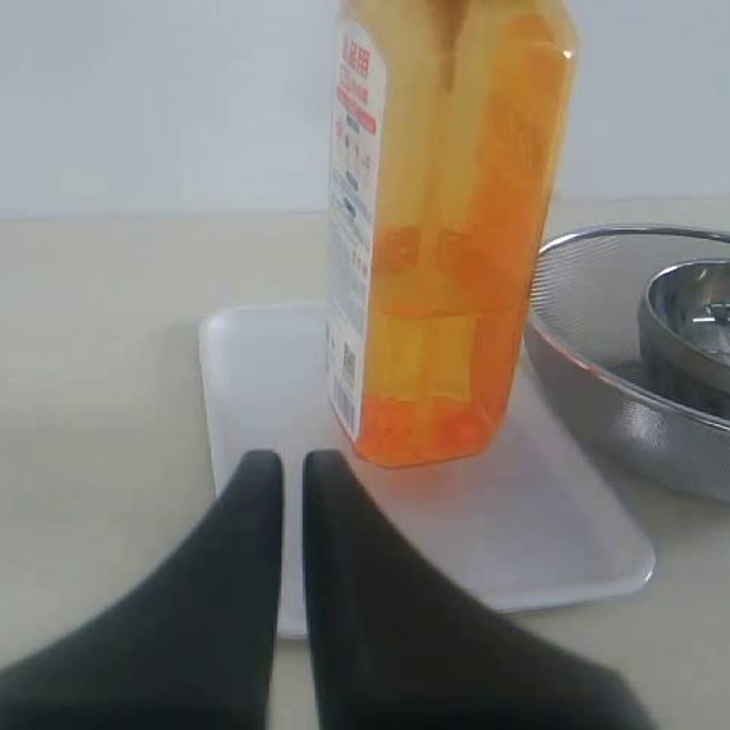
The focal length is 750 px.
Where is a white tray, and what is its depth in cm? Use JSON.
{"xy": [523, 525], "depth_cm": 37.2}
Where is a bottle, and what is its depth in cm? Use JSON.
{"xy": [452, 87], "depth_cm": 27.7}
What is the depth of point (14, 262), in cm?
59.7
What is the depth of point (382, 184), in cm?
28.4
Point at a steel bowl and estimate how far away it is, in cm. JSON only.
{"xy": [595, 272], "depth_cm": 48.7}
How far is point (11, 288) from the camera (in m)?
0.561
